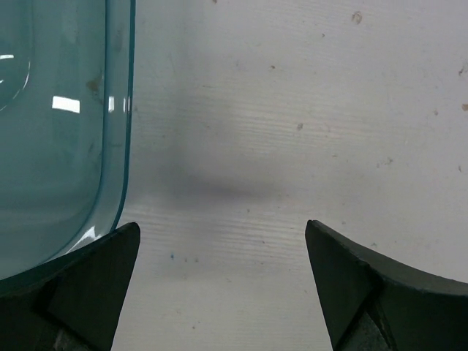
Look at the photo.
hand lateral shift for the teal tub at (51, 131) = 4.6 in to the left
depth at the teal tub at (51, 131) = 7.5 in
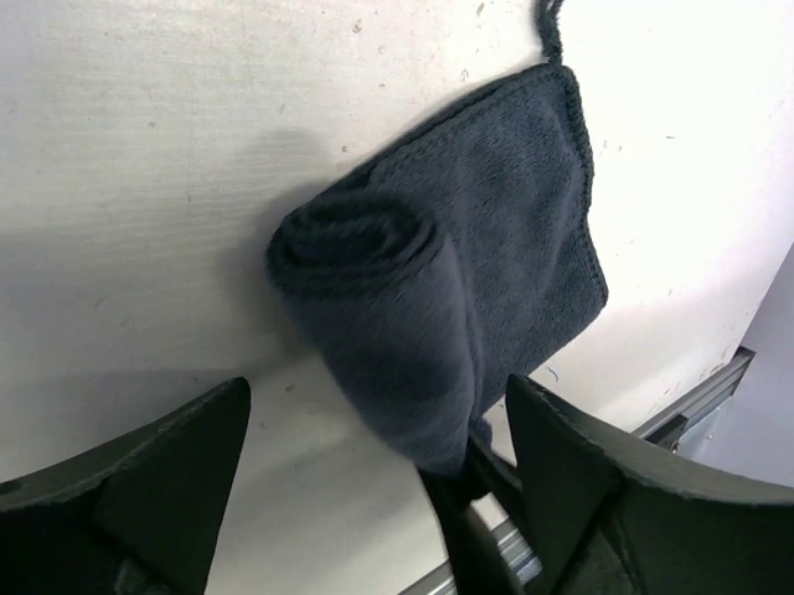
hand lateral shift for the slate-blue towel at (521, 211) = 2.1 in to the right
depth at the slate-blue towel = 7.2 in
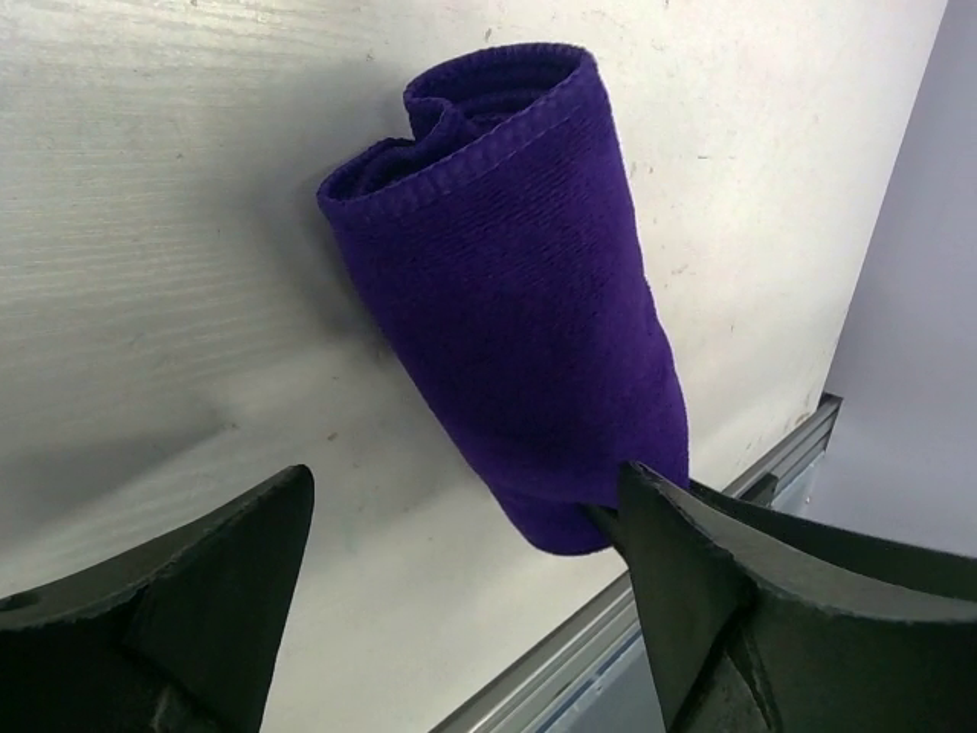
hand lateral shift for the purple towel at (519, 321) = 0.5 in to the right
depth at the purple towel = 5.4 in
